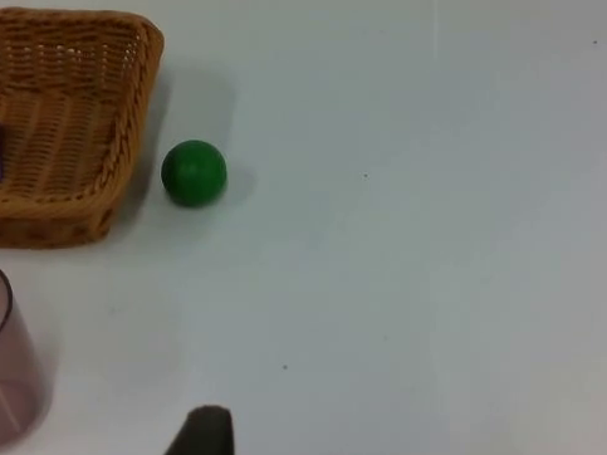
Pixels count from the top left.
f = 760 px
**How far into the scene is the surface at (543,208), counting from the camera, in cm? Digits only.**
53.9

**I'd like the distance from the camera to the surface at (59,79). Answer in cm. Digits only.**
58.3

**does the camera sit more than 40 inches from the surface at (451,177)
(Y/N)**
N.

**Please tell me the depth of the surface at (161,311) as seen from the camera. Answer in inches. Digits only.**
18.4

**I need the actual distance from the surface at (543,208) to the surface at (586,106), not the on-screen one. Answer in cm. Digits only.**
12.5

